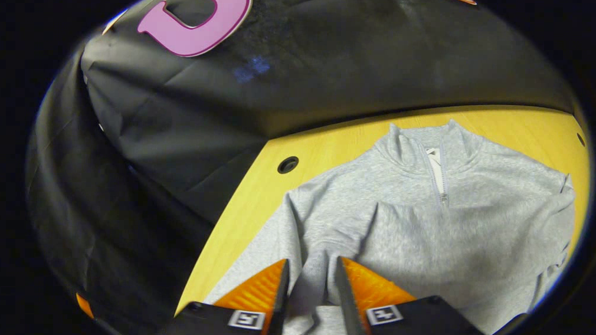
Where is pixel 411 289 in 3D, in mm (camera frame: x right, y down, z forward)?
(111, 134, 123)

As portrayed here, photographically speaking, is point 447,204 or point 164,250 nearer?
point 447,204

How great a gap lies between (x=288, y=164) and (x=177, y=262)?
750mm

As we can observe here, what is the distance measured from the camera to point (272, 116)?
0.474 meters

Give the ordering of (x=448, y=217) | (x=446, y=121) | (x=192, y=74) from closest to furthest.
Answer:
(x=448, y=217) → (x=446, y=121) → (x=192, y=74)

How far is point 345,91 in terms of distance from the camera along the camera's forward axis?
0.364 meters

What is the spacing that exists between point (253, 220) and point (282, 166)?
16.4 cm

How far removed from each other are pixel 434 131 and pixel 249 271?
0.419 m

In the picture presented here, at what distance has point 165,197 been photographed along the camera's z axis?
57.7 centimetres

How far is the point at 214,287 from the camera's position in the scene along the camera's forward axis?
24.5 cm

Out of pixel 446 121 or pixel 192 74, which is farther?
pixel 192 74

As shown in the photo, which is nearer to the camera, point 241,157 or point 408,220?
point 408,220

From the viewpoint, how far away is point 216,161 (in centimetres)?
57.0

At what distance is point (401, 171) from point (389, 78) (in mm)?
216

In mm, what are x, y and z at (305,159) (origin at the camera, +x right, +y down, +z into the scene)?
(18, -21, 430)

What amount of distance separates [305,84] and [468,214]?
39.6 cm

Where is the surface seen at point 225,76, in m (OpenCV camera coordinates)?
(-0.175, -0.250, 0.386)

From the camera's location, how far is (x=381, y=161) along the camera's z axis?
11.59 inches

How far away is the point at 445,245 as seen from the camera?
0.477 ft

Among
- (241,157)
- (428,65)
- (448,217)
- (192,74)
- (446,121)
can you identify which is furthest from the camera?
(241,157)

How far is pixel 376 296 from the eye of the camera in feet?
0.228

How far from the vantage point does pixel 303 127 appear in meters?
0.490

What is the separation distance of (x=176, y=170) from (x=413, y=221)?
67.2 centimetres
